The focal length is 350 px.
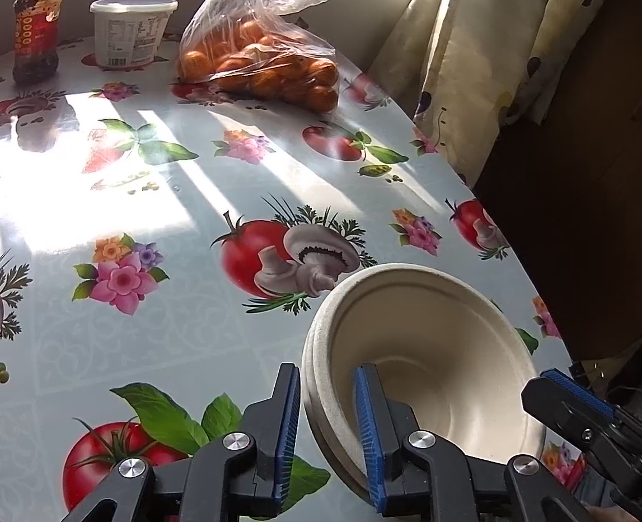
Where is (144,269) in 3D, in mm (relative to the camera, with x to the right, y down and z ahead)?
(-106, 4, 188)

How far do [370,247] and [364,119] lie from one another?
240 mm

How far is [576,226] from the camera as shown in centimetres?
77.0

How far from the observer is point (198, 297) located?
0.191 metres

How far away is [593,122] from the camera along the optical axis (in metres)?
0.662

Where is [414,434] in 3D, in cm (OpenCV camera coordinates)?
(2.4, 4.3, 7.7)

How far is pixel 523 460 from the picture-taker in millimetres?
61

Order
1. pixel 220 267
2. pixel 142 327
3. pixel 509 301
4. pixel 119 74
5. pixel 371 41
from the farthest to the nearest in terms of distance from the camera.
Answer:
pixel 371 41
pixel 119 74
pixel 509 301
pixel 220 267
pixel 142 327

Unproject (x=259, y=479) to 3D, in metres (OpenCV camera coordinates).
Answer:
(-0.014, 0.050, 0.066)

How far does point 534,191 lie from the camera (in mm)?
848

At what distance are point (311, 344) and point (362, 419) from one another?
47 millimetres

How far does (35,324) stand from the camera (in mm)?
139

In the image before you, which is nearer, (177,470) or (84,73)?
(177,470)

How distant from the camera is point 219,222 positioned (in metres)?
0.233

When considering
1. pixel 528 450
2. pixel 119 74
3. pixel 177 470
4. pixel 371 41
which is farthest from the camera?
pixel 371 41

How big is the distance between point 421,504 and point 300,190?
257mm

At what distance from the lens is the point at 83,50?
13.87 inches

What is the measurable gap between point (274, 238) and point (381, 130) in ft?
0.862

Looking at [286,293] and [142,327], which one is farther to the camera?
[286,293]

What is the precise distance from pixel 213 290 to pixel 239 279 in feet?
0.062

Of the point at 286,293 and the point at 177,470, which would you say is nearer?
the point at 177,470

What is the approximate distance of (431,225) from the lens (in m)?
0.331

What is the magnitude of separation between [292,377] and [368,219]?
208 mm
